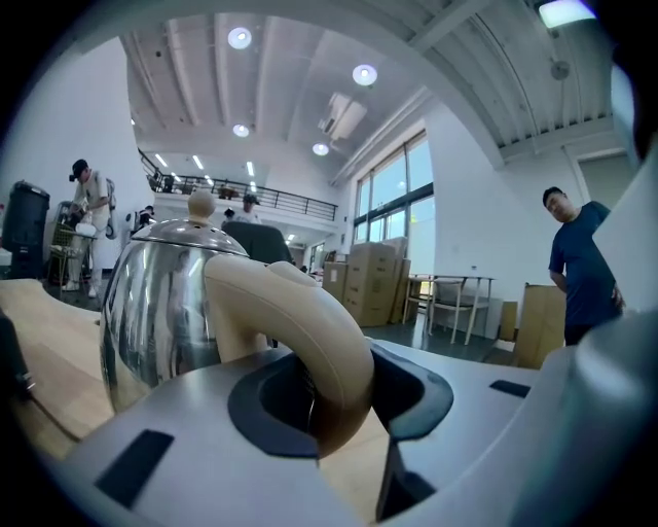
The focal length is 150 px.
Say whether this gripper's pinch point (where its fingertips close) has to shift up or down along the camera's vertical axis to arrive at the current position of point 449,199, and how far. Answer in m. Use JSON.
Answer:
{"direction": "up", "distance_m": 1.213}

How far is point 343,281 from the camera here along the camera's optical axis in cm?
243.9

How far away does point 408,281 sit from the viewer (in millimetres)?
2246

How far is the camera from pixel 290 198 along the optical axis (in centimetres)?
592.5

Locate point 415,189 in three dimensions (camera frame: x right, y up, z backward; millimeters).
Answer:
(1971, 1771, -3277)

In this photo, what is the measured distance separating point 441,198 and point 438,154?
99.6 cm

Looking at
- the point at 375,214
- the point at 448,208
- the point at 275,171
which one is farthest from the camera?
the point at 275,171

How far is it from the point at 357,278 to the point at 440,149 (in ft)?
10.290

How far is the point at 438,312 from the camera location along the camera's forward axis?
2122mm

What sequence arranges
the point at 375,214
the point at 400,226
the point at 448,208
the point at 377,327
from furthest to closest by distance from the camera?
the point at 375,214, the point at 400,226, the point at 448,208, the point at 377,327

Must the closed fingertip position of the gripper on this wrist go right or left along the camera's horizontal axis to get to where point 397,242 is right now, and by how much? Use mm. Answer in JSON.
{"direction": "right", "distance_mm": 978}

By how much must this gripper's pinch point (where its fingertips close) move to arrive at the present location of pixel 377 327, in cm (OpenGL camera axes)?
(59.8, -82.9, -189.2)

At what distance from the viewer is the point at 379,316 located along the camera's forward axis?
6.881 feet

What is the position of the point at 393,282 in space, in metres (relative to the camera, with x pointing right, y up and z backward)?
(0.854, -0.272, -2.139)

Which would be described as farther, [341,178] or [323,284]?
[341,178]

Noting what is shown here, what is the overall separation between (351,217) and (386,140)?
9.708ft

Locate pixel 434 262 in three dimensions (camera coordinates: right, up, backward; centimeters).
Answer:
(183.9, 1.1, -255.4)

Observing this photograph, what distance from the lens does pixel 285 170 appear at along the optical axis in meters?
5.765

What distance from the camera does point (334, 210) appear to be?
21.554 feet

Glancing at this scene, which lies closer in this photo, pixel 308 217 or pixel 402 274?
pixel 402 274

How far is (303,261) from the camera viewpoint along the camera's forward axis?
7.092 meters

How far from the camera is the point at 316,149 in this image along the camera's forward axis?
15.890 feet

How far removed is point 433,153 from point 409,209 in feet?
4.653

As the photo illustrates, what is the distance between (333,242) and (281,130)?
17.145ft

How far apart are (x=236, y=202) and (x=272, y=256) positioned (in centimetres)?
591.2

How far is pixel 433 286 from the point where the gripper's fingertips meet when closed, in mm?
2333
